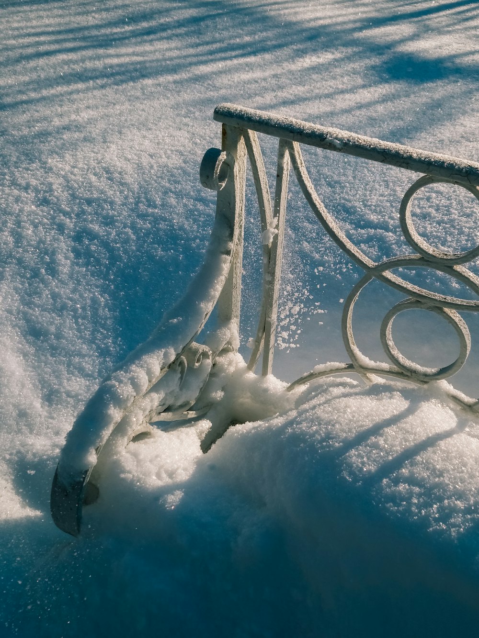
What width must the gripper clear to close on the circular metal ring seen at (411, 364)?

Approximately 115 millimeters.

The vertical metal bar seen at (266, 226) is how far from the camera?

Approximately 965 millimeters.

